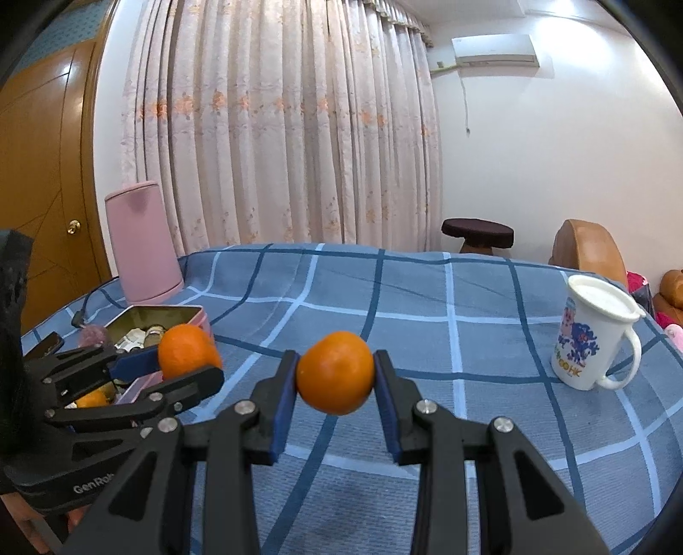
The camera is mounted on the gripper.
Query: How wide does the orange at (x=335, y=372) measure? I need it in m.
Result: approximately 0.035 metres
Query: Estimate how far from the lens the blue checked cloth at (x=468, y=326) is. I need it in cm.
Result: approximately 28.8 centimetres
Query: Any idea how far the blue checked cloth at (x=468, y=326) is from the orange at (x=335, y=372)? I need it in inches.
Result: approximately 9.8 inches
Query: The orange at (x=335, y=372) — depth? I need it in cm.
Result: approximately 9.9 centimetres
